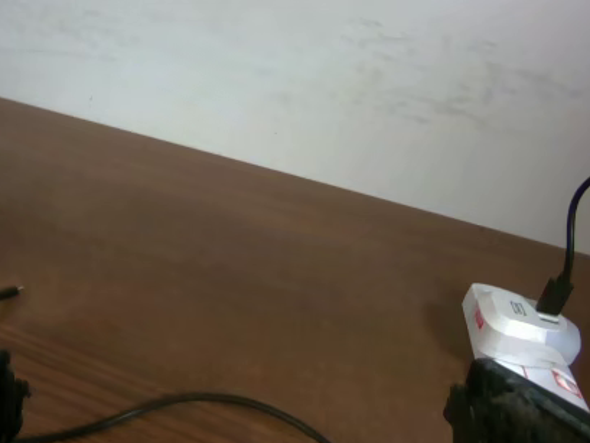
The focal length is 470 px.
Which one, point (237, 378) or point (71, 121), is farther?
point (71, 121)

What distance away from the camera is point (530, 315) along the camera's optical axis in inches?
14.33

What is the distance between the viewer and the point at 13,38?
1.963 feet

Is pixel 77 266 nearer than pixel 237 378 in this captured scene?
No

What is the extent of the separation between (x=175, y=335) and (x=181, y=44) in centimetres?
39.6

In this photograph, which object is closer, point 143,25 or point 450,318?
point 450,318

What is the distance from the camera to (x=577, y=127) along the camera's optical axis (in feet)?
1.851

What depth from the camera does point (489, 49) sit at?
538 mm

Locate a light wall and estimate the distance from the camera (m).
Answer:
(289, 48), 0.563 m

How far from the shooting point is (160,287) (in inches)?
14.75

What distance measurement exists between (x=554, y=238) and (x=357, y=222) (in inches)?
10.48

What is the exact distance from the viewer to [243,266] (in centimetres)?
42.9

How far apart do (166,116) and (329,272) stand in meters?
0.329

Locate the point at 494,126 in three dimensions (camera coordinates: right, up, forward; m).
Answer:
(0.232, 0.113, 0.576)

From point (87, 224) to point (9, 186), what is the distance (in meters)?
0.104

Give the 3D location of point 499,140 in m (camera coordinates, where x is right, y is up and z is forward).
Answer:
(0.241, 0.097, 0.582)

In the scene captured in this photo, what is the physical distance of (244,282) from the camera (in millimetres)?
408

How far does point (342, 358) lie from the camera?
35.8 cm
